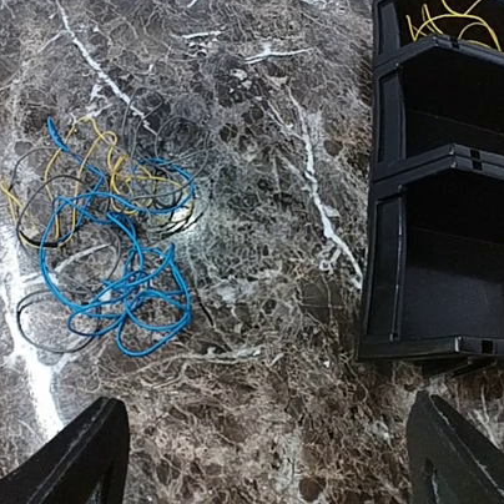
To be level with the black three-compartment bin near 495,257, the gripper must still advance 7.4 in.
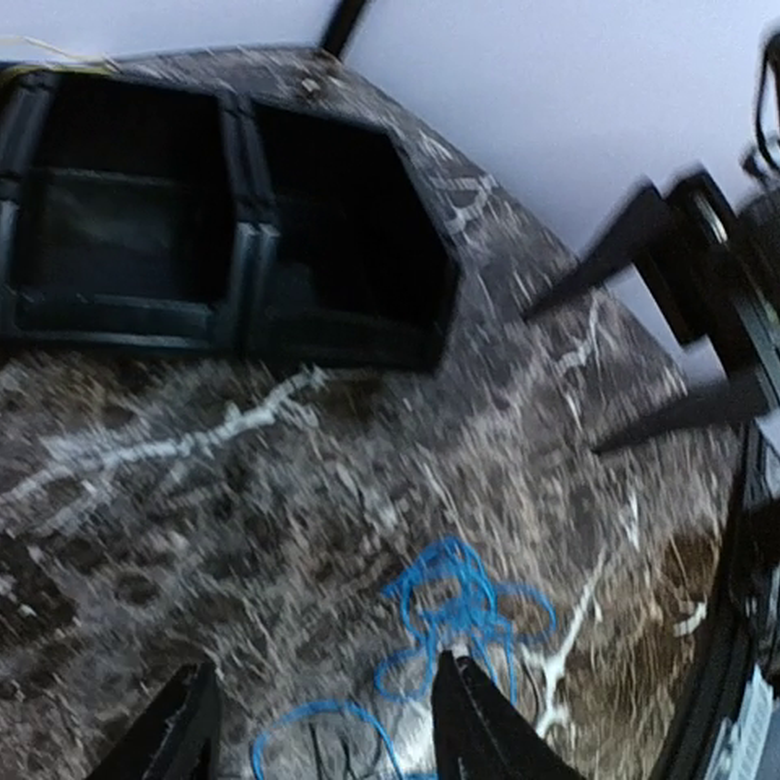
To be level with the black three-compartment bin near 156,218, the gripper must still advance 11.5 in.
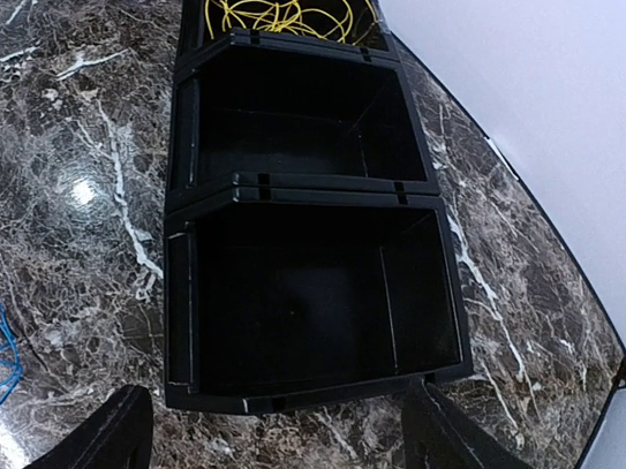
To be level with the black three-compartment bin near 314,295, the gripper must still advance 6.5 in.
